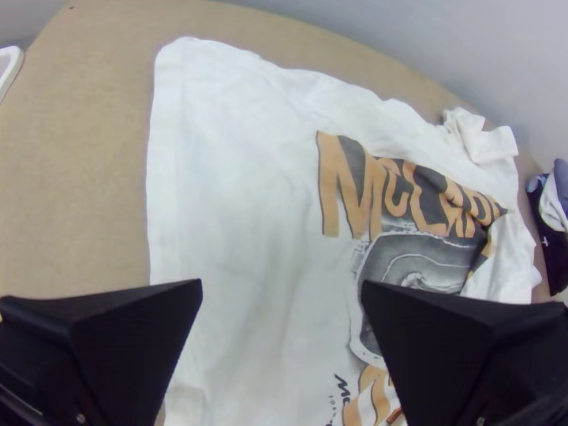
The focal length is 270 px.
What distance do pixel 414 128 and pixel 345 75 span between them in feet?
0.368

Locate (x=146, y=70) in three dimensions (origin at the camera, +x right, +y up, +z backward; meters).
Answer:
(-0.146, 0.153, -0.235)

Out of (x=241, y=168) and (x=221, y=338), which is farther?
(x=241, y=168)

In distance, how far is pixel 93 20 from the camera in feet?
0.750

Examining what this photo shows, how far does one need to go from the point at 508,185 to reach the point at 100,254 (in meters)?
0.587

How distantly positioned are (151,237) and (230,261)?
0.068m

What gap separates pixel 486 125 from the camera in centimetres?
43.6

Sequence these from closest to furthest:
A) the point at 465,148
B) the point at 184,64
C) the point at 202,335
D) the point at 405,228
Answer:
1. the point at 202,335
2. the point at 184,64
3. the point at 405,228
4. the point at 465,148

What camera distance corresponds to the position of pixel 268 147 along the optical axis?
246 millimetres

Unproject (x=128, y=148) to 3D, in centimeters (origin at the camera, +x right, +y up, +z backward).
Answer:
(-13.9, 5.8, -21.1)

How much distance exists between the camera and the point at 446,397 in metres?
0.049

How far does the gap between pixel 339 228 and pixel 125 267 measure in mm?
191

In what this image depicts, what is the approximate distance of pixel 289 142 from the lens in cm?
25.3

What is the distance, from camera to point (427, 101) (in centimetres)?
36.8

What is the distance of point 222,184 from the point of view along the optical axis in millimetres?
229

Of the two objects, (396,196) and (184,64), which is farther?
(396,196)

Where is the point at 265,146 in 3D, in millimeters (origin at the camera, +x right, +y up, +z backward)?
(-17, 61, -245)

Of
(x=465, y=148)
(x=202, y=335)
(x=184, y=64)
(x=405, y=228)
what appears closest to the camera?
(x=202, y=335)

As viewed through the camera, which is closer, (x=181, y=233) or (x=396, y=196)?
(x=181, y=233)

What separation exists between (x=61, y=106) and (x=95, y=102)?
0.139 feet

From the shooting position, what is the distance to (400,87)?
0.352 meters

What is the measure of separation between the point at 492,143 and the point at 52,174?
574mm

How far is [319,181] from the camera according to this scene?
0.837 feet
